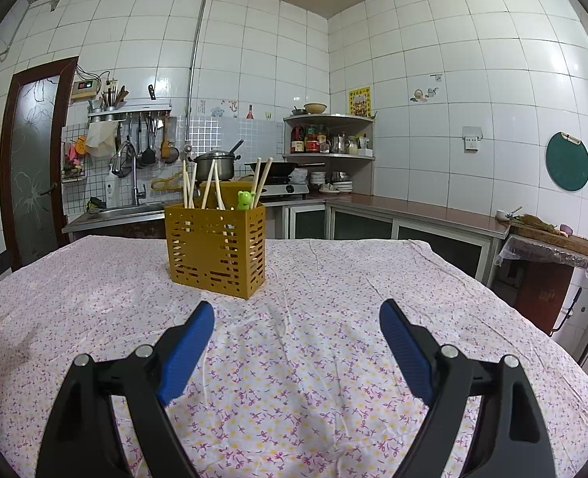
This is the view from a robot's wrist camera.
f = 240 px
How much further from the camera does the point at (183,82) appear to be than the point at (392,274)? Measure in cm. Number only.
92.0
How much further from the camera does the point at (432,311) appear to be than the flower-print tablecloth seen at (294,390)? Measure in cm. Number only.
11.1
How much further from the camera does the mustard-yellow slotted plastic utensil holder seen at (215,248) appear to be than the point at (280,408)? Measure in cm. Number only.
17.7
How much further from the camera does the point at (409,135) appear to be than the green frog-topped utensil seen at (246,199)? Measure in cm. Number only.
123.4
